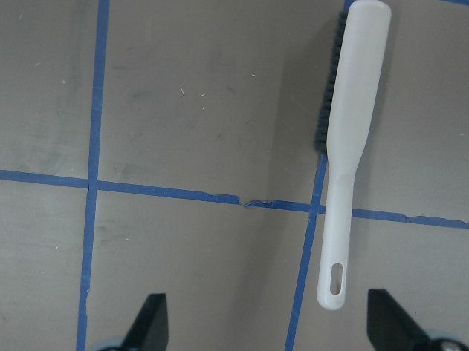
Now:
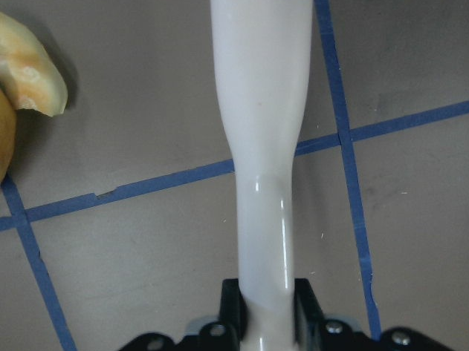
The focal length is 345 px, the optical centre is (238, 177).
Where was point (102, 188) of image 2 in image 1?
out of view
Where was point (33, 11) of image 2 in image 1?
out of view
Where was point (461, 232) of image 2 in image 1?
[167, 283]
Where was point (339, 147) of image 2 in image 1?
[86, 189]
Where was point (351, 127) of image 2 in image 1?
[99, 179]
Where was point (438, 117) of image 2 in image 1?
[167, 194]
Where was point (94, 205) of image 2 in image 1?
out of view
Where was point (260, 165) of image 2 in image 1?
out of view
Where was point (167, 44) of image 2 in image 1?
out of view
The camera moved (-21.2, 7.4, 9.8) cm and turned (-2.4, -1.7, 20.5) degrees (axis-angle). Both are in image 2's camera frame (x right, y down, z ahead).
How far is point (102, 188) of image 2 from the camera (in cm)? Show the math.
Same point in image 1: out of view, so can't triangulate
Depth: about 24.8 cm
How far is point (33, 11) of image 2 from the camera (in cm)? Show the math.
Same point in image 1: out of view, so can't triangulate
Depth: about 22.3 cm
